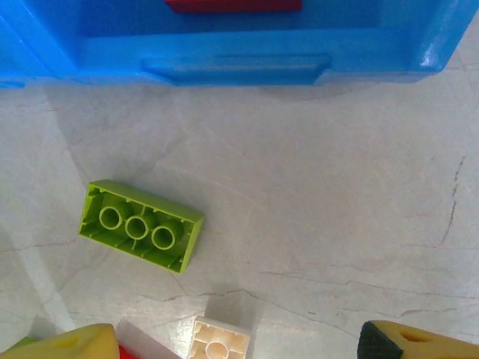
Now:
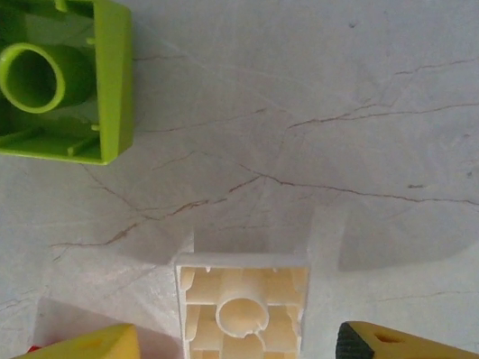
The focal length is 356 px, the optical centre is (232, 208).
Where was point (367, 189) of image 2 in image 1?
[289, 308]
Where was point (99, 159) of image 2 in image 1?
[179, 272]
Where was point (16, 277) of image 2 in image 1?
[114, 304]
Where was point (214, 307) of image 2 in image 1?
[206, 344]
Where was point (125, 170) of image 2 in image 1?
[183, 271]
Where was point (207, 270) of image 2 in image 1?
[208, 326]
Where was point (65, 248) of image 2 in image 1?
[143, 297]
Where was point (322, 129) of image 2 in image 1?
[273, 277]
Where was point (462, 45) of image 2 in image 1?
[335, 259]
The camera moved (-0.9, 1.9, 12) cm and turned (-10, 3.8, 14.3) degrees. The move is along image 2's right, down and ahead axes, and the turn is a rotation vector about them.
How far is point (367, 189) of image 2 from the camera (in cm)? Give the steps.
Same point in image 1: (289, 308)
Lens distortion: small
Without the rotation = (289, 308) rotated by (10, -3.8, -14.3) degrees = (278, 230)
Parallax in x = 278 − 367 = -89 px
Pixels from centre = 278 − 232 = 46 px
Depth = (focal length × move right − pixels from centre × move ahead) ÷ parallax = (356 × (-0.9) − 46 × 12) ÷ (-89) = (-320.4 − 552) ÷ (-89) = -872.4 ÷ (-89) = 9.8 cm
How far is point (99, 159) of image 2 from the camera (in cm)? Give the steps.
Same point in image 1: (179, 272)
Lens distortion: small
Without the rotation = (179, 272) rotated by (10, -3.8, -14.3) degrees = (166, 224)
Parallax in x = 166 − 99 = 67 px
Pixels from centre = 166 − 232 = -66 px
Depth = (focal length × move right − pixels from centre × move ahead) ÷ parallax = (356 × (-0.9) − (-66) × 12) ÷ 67 = (-320.4 − (-792)) ÷ 67 = 471.6 ÷ 67 = 7.0 cm
